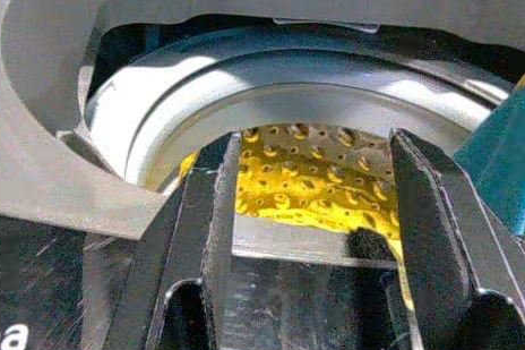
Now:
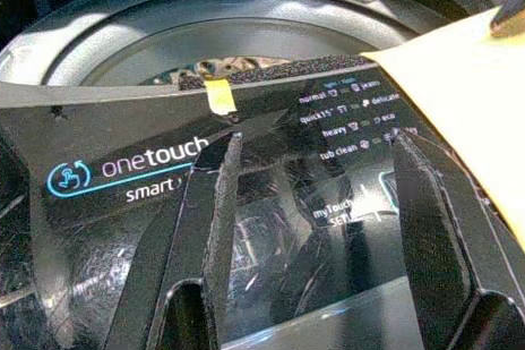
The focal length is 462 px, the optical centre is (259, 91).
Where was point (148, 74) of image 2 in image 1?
[241, 127]
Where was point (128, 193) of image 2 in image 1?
out of view
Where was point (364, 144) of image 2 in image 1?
out of view
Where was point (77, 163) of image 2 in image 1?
out of view
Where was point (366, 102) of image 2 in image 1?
out of view
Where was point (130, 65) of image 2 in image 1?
[226, 114]
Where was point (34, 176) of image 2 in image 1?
out of view
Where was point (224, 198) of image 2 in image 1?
out of view
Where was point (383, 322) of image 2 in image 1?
out of view
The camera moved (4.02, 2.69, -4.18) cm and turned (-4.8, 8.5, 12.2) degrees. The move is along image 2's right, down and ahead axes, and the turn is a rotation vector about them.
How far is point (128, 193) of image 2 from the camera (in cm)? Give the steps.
Same point in image 1: out of view, so can't triangulate
Estimated depth: about 13.1 cm
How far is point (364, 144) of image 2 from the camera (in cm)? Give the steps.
Same point in image 1: out of view, so can't triangulate
Estimated depth: about 15.8 cm
